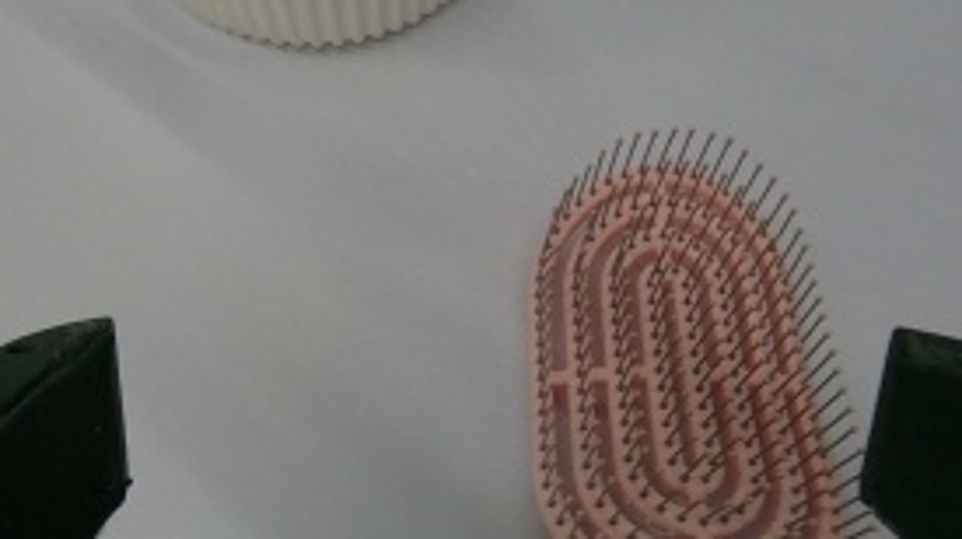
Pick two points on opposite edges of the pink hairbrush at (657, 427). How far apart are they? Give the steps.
Actual span ~ 8.2 cm
Opposite edges: (532, 451), (842, 394)
Span in the image = sqrt((842 - 532)**2 + (451 - 394)**2) = 315 px
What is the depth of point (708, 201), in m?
0.210
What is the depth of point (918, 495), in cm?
8.2
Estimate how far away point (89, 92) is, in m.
0.268
